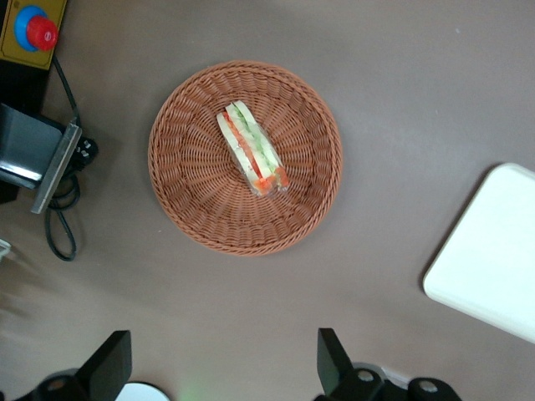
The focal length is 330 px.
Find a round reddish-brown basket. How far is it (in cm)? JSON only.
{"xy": [201, 190], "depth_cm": 53.8}
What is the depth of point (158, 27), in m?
0.493
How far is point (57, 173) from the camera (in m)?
0.475
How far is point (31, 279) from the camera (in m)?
0.604
